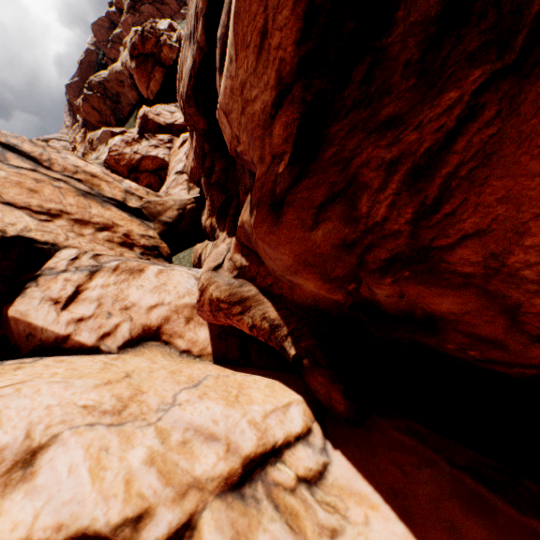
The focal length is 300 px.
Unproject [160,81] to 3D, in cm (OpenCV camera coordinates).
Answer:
(-2232, -3875, 6354)

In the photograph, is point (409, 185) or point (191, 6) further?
point (191, 6)

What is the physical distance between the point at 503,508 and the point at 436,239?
4100 millimetres

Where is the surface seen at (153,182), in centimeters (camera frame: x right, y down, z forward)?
(-1244, -935, 3283)

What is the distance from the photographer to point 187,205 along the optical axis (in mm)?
21068

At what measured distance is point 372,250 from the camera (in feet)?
17.6

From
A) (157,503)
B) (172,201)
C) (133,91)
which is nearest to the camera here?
(157,503)

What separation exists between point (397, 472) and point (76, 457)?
619cm

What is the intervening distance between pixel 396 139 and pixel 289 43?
2.33 metres

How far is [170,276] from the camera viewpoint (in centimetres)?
1258

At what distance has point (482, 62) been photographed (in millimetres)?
3925

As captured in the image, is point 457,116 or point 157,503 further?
point 157,503

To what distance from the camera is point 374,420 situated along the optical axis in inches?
252

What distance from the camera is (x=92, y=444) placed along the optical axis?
6.10m

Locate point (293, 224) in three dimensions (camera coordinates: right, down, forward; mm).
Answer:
(505, -931, 6205)

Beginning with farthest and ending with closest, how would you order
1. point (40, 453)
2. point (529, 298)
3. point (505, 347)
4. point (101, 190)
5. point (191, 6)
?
point (101, 190), point (191, 6), point (40, 453), point (505, 347), point (529, 298)

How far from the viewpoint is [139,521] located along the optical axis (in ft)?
17.0

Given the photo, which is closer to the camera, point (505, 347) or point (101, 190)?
point (505, 347)

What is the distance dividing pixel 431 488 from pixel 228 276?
716 centimetres

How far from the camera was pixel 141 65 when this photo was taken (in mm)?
62530

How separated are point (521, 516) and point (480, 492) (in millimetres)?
522

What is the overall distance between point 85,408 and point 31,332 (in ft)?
20.2

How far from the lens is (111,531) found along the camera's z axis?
5.10 metres
